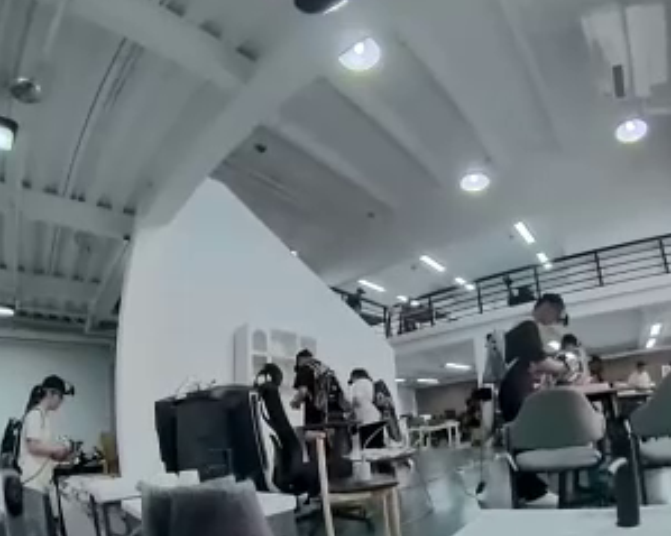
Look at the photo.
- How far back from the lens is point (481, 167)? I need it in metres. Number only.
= 5.484
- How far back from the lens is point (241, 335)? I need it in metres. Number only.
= 3.909
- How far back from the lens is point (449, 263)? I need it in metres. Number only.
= 6.500
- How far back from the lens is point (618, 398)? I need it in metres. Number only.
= 1.376
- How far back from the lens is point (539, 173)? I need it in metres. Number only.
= 5.130
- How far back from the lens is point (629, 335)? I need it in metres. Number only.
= 4.429
